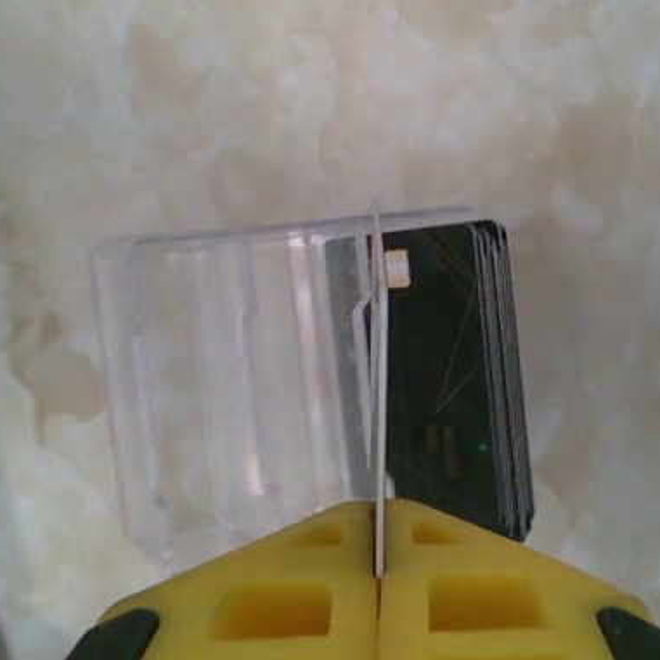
### Could you say whether the stand at (229, 378) or the dark cards at (458, 378) is closer to the end effector tips?
dark cards

